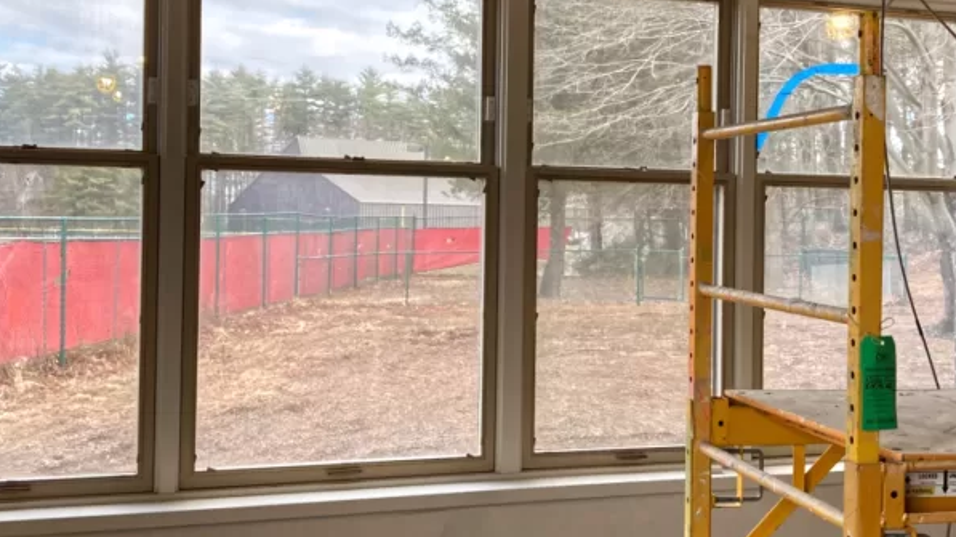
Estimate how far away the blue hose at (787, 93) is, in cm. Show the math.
Opposite edges: (755, 142), (855, 63)
Actual size: about 41.9 cm
Size in the image = sqrt((855 - 755)^2 + (142 - 63)^2) = 127 px
Focal length: about 860 px
Distance from the camera = focal length * actual size / size in the image = 860 * 41.9 / 127 = 283.7 cm
